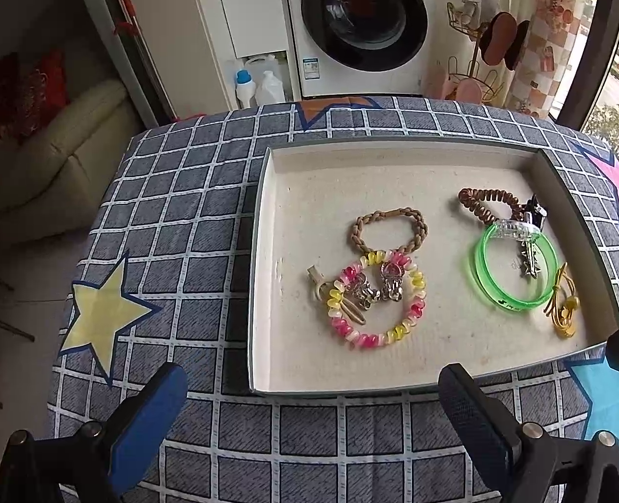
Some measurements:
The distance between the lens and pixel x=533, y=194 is 248 millimeters.
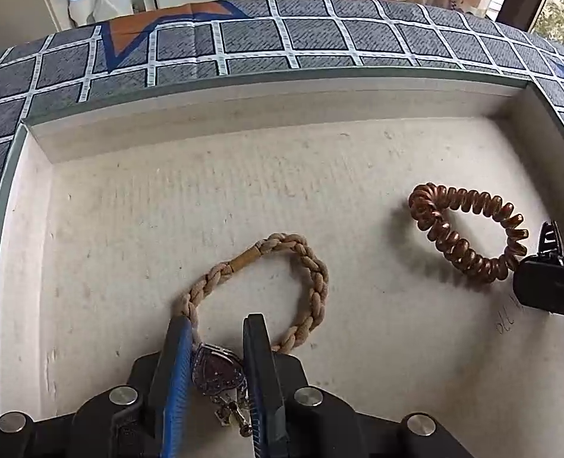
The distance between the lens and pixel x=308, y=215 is 156 millimeters.
